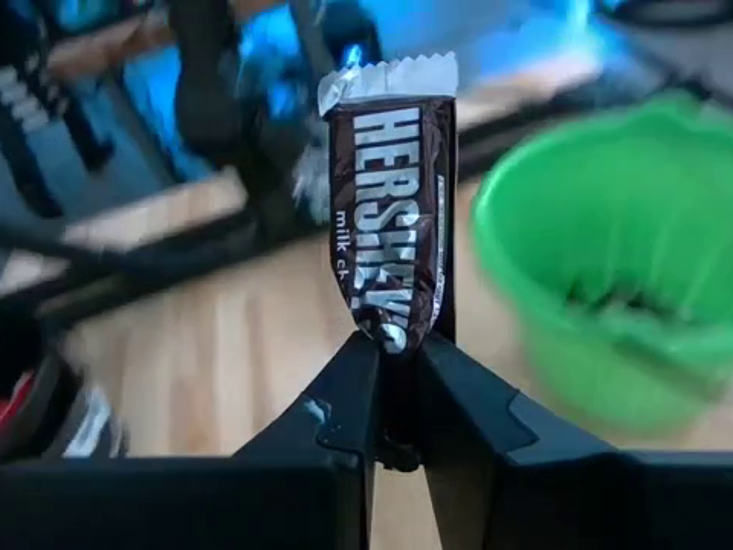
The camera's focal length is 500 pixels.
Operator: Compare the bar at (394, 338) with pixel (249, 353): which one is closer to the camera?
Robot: the bar at (394, 338)
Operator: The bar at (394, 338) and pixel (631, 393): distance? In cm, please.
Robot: approximately 21.3 centimetres
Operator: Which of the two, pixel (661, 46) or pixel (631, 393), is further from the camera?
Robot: pixel (661, 46)
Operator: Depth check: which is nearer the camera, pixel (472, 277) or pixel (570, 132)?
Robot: pixel (570, 132)
